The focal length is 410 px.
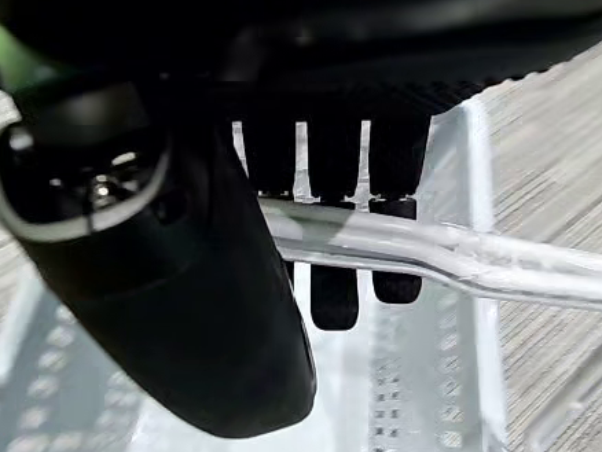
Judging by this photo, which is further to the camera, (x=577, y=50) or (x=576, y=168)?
(x=576, y=168)

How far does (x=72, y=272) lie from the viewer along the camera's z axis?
5.6 centimetres

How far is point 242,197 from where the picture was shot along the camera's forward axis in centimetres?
6.7

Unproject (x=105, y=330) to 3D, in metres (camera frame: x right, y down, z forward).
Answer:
(-0.030, 0.016, 0.064)

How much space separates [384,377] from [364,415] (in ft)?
0.149

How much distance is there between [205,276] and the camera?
6.2cm

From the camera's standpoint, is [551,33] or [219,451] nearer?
[551,33]

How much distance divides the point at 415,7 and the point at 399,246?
54mm

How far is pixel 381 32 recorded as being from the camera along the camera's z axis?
0.176ft

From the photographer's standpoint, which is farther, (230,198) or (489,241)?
(489,241)

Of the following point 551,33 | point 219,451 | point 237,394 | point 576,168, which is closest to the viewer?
point 551,33

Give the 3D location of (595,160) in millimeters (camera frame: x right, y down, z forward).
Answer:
(620, -138, 883)

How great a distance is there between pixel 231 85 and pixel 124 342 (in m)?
0.043

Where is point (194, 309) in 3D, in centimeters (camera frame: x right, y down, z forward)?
(-1.7, 1.3, 6.4)

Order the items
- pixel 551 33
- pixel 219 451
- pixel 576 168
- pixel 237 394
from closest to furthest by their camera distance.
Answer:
pixel 551 33 → pixel 237 394 → pixel 219 451 → pixel 576 168

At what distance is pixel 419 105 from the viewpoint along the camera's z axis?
0.248 ft

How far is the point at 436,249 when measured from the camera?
0.094m

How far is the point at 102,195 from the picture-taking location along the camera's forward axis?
0.056m

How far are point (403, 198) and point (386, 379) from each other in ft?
1.081

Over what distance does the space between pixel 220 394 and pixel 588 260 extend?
0.296 ft

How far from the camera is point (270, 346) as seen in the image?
2.99 inches

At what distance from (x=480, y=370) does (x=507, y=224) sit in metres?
0.623

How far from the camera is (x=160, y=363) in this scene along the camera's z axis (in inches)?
2.70
